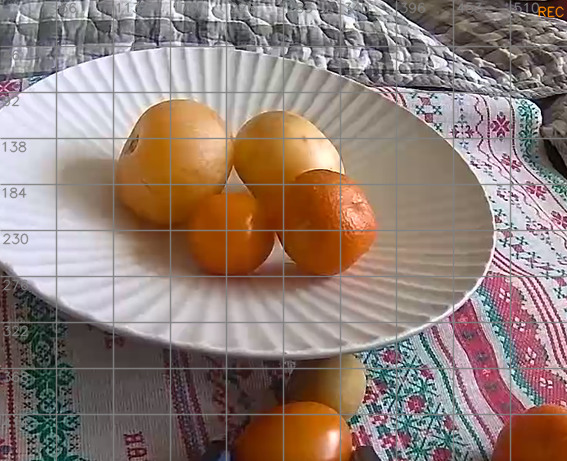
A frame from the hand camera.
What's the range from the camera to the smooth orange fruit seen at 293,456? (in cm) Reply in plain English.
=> About 14.6 cm.
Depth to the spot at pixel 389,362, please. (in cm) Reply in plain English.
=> It's roughly 20.7 cm from the lens.
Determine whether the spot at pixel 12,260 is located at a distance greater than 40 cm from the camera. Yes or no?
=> No.
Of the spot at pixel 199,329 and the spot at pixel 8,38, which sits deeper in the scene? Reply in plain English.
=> The spot at pixel 8,38 is the more distant one.
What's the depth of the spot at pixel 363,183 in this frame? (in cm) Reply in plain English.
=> Approximately 26.7 cm.
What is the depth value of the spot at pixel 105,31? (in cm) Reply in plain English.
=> It's 33.0 cm away.
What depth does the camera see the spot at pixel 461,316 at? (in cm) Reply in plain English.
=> Maybe 22.6 cm.
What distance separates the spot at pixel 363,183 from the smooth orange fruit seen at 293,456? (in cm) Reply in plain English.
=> That's roughly 15.1 cm.
